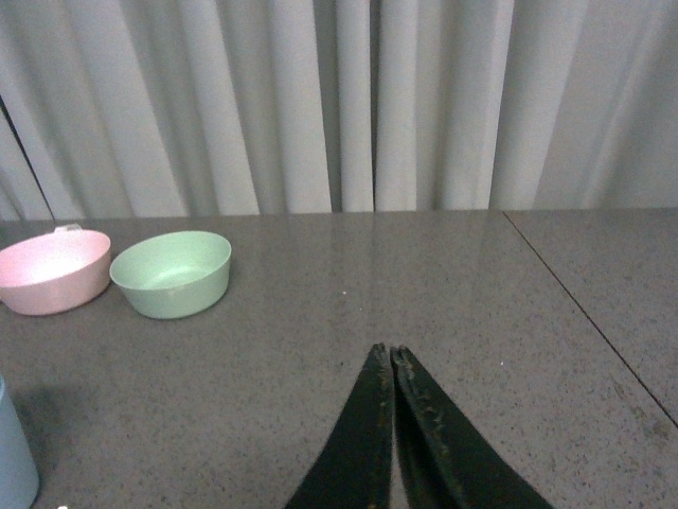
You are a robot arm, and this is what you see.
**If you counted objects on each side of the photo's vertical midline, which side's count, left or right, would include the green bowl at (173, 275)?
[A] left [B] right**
[A]

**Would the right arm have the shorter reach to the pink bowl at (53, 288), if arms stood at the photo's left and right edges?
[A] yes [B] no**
[B]

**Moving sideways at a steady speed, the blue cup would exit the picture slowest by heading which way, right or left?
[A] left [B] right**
[B]

